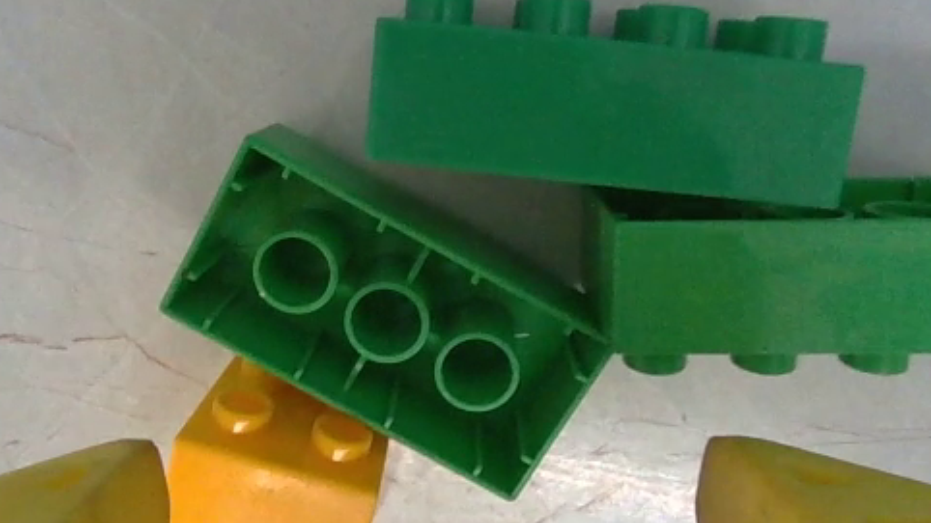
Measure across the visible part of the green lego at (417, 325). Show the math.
Real size ≈ 6.3 cm
Endpoints: (209, 211), (571, 410)
Size in pixels = √((571 − 209)² + (410 − 211)²) = 413 px
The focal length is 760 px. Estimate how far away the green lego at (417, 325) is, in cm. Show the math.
Depth = focal length × real size ÷ size in pixels = 760 × 6.3 ÷ 413 = 11.6 cm
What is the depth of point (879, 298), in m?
0.102
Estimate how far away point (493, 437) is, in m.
0.127
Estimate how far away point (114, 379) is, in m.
0.145
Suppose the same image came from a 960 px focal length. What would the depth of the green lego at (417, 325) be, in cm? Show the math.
Depth = focal length × real size ÷ size in pixels = 960 × 6.3 ÷ 413 = 14.6 cm
